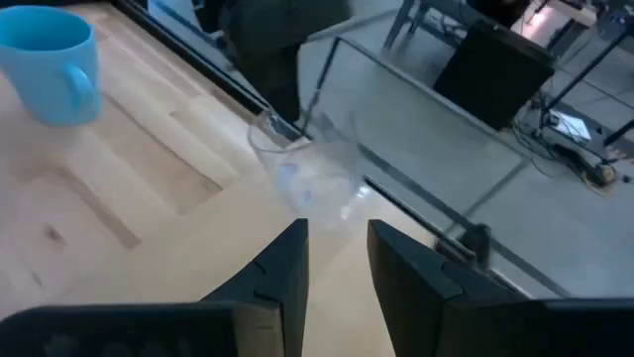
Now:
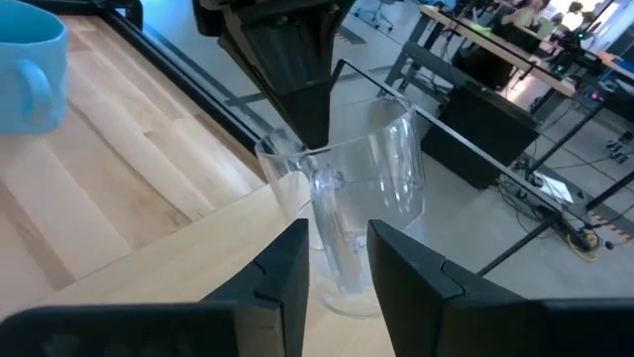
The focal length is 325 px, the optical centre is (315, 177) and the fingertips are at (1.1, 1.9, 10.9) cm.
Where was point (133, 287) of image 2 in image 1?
[179, 250]
